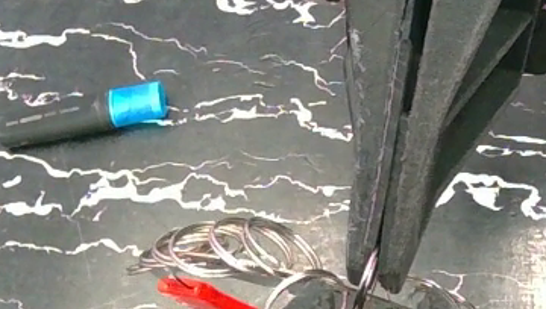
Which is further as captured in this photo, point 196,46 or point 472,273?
point 196,46

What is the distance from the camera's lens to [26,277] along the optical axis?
16.19 inches

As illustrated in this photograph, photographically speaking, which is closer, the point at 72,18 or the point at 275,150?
the point at 275,150

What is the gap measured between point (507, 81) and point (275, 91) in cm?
27.8

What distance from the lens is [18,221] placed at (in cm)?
43.0

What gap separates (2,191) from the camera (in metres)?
0.44

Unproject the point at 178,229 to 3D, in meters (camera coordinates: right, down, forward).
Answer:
(-0.056, 0.046, 0.411)

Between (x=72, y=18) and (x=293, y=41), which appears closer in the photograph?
(x=293, y=41)

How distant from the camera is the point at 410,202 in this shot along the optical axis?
0.14m

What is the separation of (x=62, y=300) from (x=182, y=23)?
0.20 metres

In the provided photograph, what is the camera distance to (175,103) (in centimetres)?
45.4

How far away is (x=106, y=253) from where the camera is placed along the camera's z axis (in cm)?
41.0

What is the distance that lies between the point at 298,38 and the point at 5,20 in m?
0.21

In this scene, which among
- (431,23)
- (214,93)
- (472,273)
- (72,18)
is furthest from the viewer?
(72,18)

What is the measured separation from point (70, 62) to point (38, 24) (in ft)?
0.14

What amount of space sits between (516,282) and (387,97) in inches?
10.52

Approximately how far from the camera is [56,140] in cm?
44.8

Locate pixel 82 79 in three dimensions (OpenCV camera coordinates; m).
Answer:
(-0.125, -0.049, 0.474)

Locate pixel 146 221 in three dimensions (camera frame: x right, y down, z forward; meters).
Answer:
(-0.075, 0.042, 0.417)

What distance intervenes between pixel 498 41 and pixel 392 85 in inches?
1.41

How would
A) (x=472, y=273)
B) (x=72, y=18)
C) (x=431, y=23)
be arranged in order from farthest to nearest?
(x=72, y=18)
(x=472, y=273)
(x=431, y=23)

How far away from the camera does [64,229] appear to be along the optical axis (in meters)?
0.42

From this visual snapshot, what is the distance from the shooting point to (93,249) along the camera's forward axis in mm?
413
